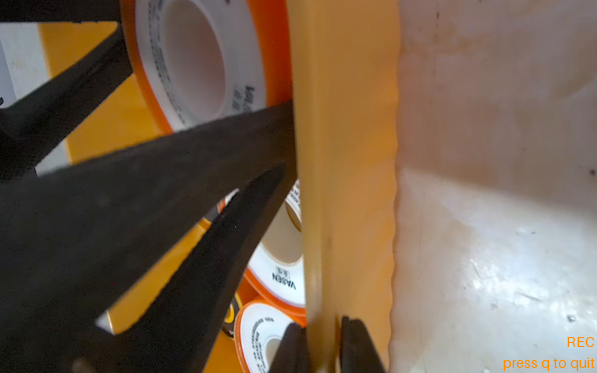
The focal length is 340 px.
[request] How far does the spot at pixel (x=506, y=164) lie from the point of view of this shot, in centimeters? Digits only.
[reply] 10.2
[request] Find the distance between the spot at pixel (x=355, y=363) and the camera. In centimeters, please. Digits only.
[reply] 8.0
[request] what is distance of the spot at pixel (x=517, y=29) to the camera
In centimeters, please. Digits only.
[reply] 8.8
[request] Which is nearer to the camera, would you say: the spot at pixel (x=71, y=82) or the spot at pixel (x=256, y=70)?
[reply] spot at pixel (x=256, y=70)
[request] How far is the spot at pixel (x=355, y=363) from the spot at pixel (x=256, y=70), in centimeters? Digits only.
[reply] 7.3
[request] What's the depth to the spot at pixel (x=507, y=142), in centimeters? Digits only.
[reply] 10.0
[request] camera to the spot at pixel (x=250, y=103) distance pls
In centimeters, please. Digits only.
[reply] 9.9
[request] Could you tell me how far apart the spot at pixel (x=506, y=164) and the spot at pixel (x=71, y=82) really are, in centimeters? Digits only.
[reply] 15.4
